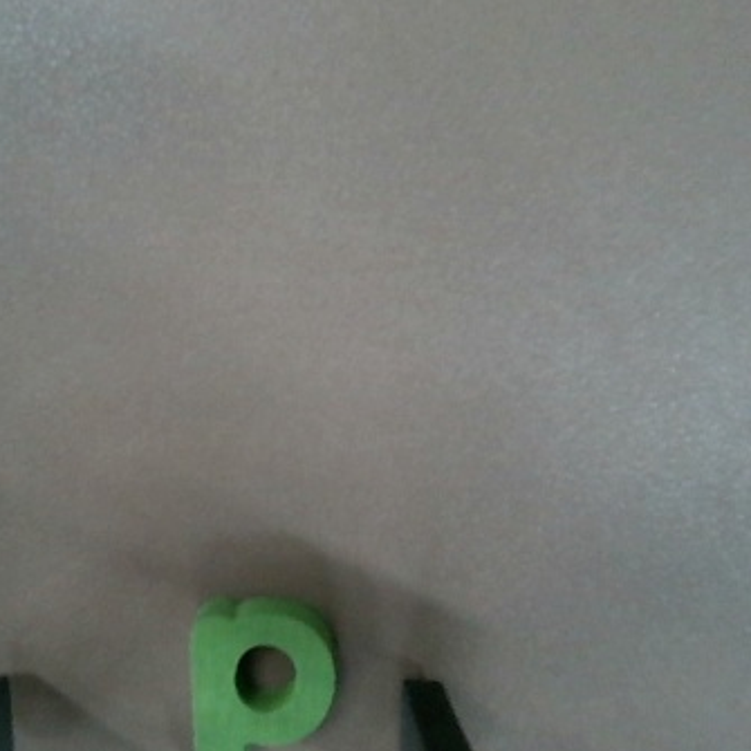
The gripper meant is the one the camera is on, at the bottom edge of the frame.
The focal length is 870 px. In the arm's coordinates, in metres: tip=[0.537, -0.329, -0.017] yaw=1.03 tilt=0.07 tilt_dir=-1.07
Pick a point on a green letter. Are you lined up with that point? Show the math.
Green letter: pixel (234, 716)
Where the gripper would land: (203, 746)
Error right in the image ~ 0.007 m
Error up in the image ~ 0.015 m
Image right, in the arm's axes = (cos(yaw), sin(yaw)) = (cos(1.03), sin(1.03)) = (0.515, 0.857)
Image up, in the arm's axes = (-sin(yaw), cos(yaw)) = (-0.857, 0.515)
Move = error right * image right + error up * image up = 0.007 * (0.515, 0.857) + 0.015 * (-0.857, 0.515) = (-0.009, 0.014) m
Goal = tip + move = (0.537, -0.329) + (-0.009, 0.014) = (0.528, -0.315) m
Distance to move = sqrt((-0.009)**2 + 0.014**2) = 0.017 m
Lined up (within 0.02 m)? 0.017 < 0.02, so yes
